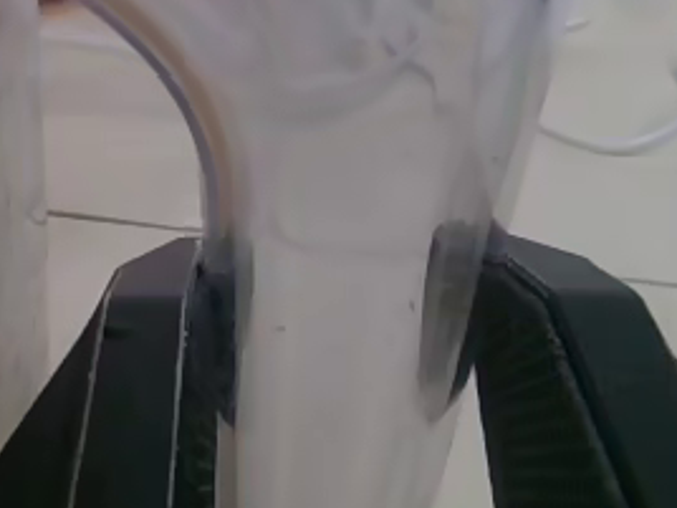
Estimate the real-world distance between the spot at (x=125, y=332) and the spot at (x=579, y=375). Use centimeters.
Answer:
3.2 centimeters
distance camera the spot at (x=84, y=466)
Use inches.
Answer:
2.5 inches
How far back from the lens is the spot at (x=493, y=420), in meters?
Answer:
0.087 meters
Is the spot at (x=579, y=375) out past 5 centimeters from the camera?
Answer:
Yes
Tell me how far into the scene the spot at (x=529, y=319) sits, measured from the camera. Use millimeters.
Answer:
79 millimeters
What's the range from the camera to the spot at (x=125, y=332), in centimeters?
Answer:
7.1 centimeters
